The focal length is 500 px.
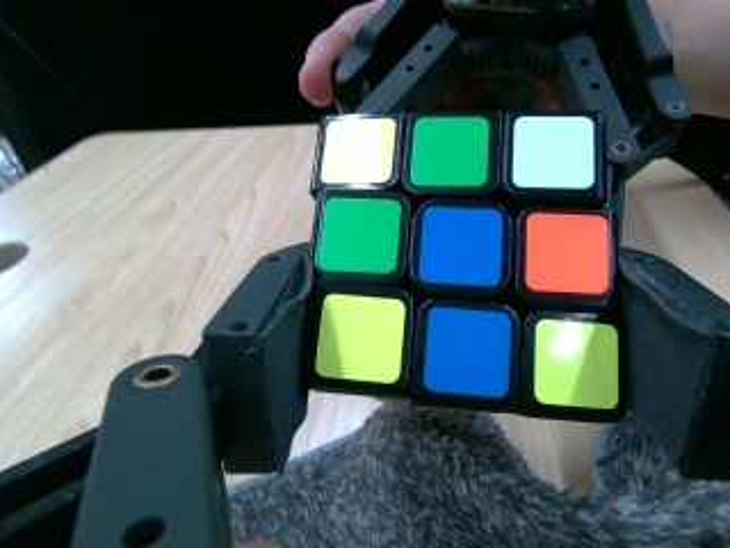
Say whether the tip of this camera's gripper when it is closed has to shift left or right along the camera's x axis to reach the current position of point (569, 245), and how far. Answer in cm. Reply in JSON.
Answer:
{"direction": "right", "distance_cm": 1.9}

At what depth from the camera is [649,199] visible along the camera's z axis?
0.336m

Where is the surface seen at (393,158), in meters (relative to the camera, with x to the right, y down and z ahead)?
(0.006, -0.023, 0.101)

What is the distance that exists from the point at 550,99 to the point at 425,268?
14.0cm

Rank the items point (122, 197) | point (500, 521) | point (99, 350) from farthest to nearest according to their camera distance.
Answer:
point (122, 197) > point (99, 350) > point (500, 521)

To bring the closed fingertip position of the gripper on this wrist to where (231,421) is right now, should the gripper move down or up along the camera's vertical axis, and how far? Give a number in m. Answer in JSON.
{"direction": "down", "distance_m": 0.021}

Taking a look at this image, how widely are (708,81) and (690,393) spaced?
281 mm

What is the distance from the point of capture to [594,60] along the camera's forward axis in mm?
151

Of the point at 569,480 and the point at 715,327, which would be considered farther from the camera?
the point at 569,480

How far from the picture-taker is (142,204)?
42.5 cm

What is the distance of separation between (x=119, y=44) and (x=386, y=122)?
1.387 metres

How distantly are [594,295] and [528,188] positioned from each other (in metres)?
0.024

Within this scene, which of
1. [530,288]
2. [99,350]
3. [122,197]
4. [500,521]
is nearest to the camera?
[530,288]

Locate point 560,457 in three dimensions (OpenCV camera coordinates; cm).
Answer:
(7.8, 7.3, 19.0)

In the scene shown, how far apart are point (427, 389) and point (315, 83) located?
13.9 centimetres

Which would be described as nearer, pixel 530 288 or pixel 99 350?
pixel 530 288

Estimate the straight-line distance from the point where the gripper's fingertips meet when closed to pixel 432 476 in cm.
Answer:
9.7

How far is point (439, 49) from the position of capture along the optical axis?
16.9 centimetres

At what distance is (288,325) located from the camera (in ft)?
0.282

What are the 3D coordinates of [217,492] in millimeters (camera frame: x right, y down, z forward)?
(-15, 23, 53)

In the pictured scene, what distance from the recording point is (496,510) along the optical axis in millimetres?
164

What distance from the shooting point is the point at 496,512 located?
16.3 centimetres

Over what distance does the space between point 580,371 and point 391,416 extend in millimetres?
119

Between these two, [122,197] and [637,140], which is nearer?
[637,140]

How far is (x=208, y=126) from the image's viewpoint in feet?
4.343

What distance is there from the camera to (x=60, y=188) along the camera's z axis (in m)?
0.471

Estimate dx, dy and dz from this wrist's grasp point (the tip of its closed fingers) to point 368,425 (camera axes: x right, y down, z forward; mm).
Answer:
(-18, 61, 95)
